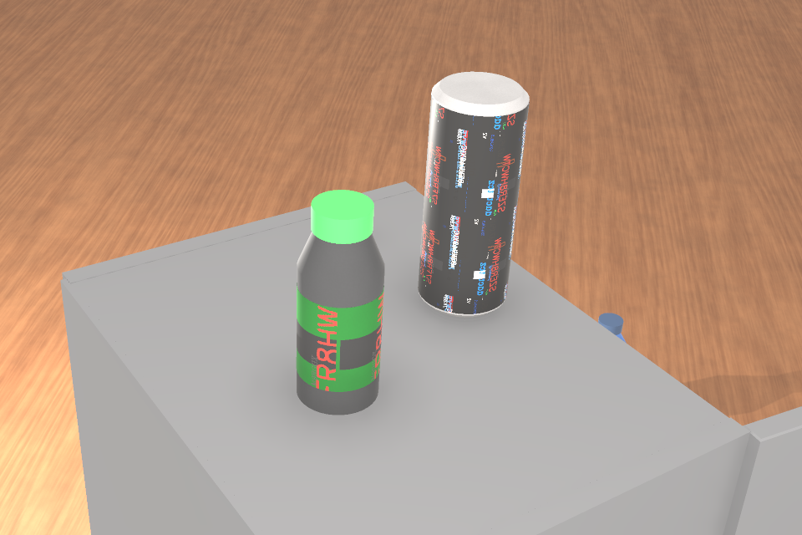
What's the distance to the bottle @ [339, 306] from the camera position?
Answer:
Around 22.1 inches.
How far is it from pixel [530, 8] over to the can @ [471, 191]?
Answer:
Around 91.2 inches.
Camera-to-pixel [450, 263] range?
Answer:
Around 25.8 inches.
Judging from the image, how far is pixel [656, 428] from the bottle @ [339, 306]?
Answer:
Around 7.0 inches.
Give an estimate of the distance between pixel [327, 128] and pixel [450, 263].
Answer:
Around 62.2 inches.
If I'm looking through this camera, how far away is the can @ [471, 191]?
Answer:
Around 24.8 inches.
